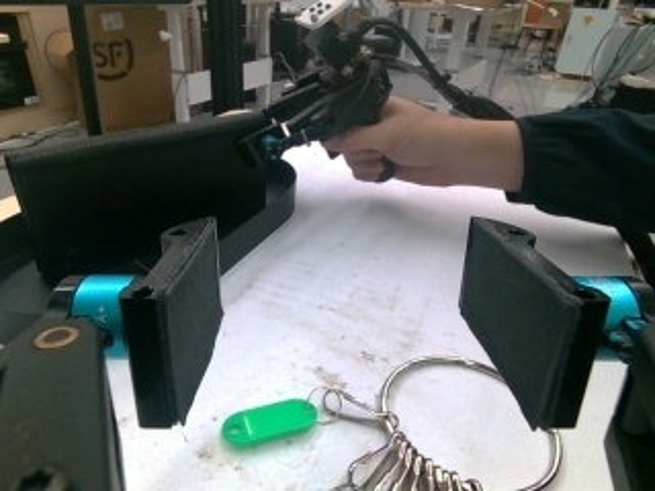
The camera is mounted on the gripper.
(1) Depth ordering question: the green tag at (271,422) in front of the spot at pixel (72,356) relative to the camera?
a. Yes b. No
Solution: b. No
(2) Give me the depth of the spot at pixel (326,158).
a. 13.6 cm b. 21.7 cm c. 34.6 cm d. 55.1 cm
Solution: d. 55.1 cm
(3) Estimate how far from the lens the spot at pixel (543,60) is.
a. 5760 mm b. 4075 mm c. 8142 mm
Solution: b. 4075 mm
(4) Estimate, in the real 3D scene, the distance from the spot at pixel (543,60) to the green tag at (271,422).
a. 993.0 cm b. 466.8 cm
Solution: b. 466.8 cm
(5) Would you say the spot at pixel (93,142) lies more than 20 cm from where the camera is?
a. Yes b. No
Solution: a. Yes
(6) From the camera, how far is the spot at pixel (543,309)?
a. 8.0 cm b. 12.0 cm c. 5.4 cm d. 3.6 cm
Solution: a. 8.0 cm
